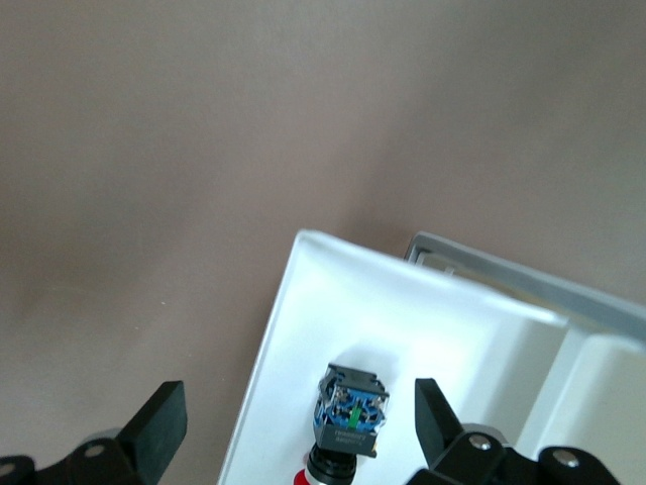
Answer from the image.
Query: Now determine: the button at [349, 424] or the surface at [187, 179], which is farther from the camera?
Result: the surface at [187, 179]
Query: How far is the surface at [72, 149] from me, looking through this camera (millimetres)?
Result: 327 millimetres
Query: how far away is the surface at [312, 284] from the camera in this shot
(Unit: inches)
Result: 8.8 inches
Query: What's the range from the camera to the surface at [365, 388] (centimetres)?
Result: 22.2 centimetres
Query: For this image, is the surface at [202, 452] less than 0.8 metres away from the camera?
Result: yes
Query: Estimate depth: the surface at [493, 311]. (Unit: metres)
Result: 0.247 metres
